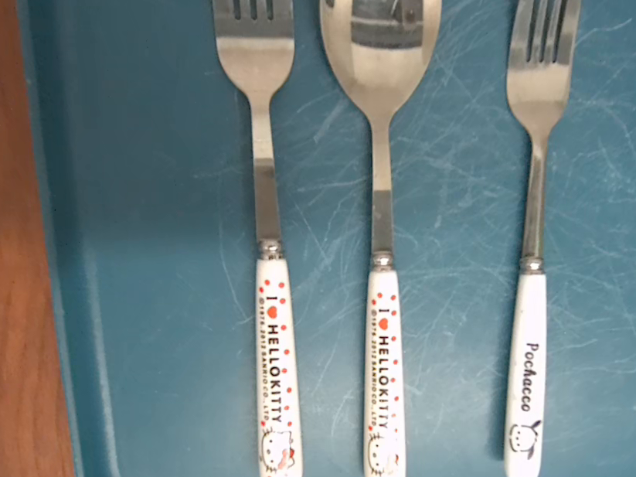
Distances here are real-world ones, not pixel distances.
Prompt: Please determine how far apart the spot at pixel x=115, y=120 and the spot at pixel x=213, y=410 are.
Response: 0.094 meters

Prompt: What's the distance to the spot at pixel x=213, y=410 from the camera position?
Response: 0.184 meters

Prompt: Determine whether the spot at pixel x=416, y=99 is positioned at a distance of less than 0.08 meters from the camera.
Response: no

Prompt: Find the depth of the spot at pixel x=353, y=162.
Response: 0.178 meters

Prompt: Less than 0.07 meters from the camera: is that where the spot at pixel x=34, y=315 is?
Response: no

